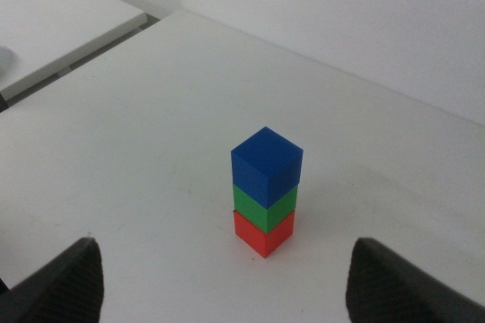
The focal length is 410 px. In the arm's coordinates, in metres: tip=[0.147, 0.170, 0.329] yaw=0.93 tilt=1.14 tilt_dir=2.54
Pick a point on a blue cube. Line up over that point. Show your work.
Blue cube: at (265, 166)
Where the gripper would land: below the picture
Error right in the picture ~ 0.038 m
Error up in the picture ~ 0.203 m
Picture right, in the arm's axes = (cos(yaw), sin(yaw)) = (cos(0.93), sin(0.93)) = (0.598, 0.802)
Picture up, in the arm's axes = (-sin(yaw), cos(yaw)) = (-0.802, 0.598)
Move = error right * picture right + error up * picture up = 0.038 * (0.598, 0.802) + 0.203 * (-0.802, 0.598) = (-0.140, 0.152) m
New position = tip + move = (0.147, 0.170) + (-0.140, 0.152) = (0.007, 0.322) m
Distance to move = sqrt((-0.140)**2 + 0.152**2) = 0.207 m
Lined up before the move (within 0.02 m)? 0.207 >= 0.02, so no
